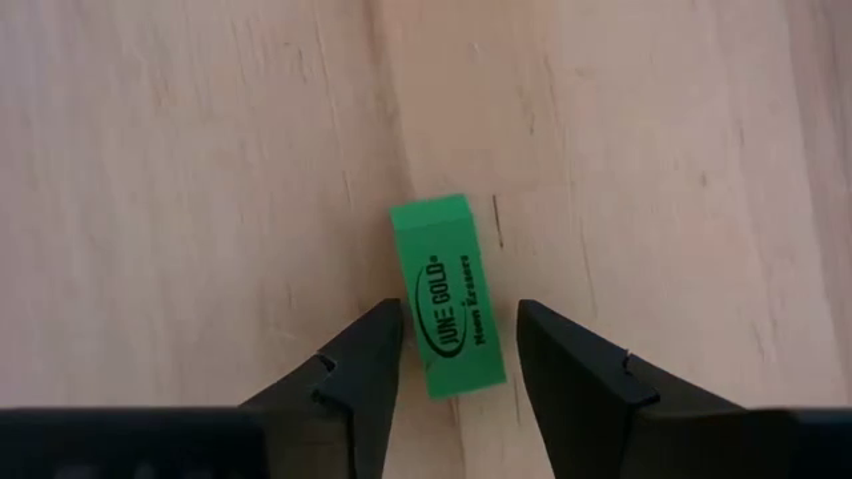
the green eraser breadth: 0.7 inches
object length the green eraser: 1.8 inches
